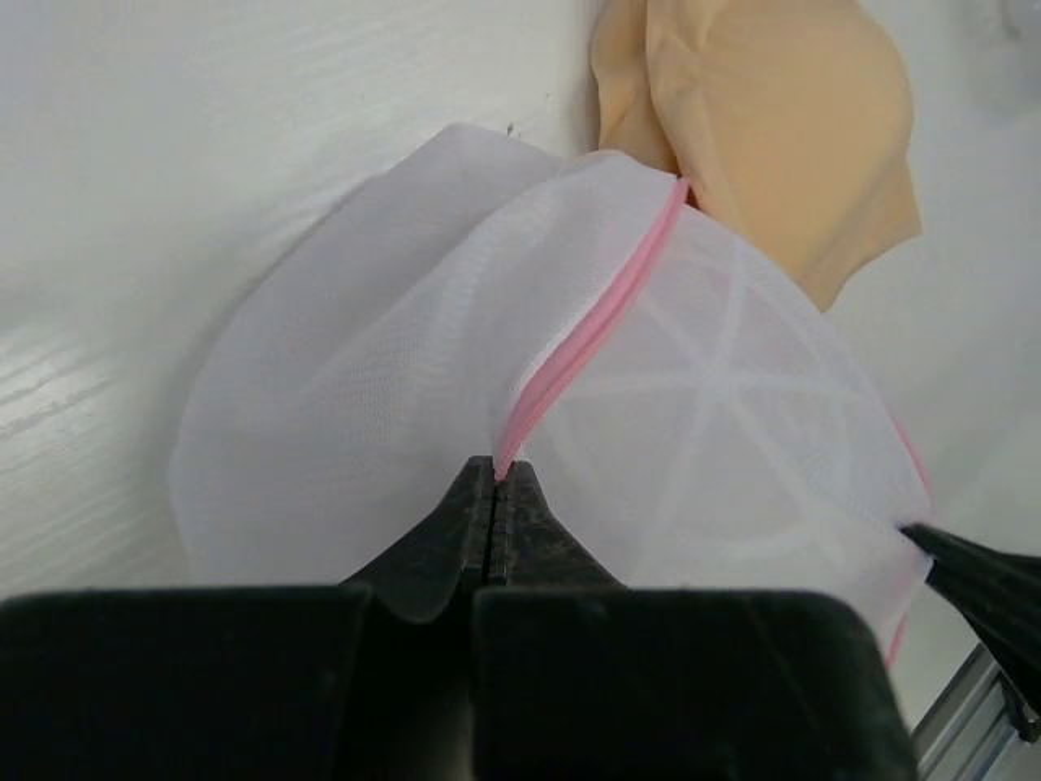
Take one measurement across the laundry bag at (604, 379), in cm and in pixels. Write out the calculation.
Physical size ≈ 19.8 cm
Endpoints: (216, 343), (885, 406)
Size in the image = √((885 - 216)² + (406 - 343)²) = 672 px
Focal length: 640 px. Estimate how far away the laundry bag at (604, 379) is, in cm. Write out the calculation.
Distance from the camera = focal length × physical size / size in the image = 640 × 19.8 / 672 = 18.9 cm
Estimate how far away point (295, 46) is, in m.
0.187
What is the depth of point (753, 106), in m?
0.221
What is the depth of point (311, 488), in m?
0.170
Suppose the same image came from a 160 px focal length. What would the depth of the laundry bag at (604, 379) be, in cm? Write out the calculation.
Distance from the camera = focal length × physical size / size in the image = 160 × 19.8 / 672 = 4.7 cm
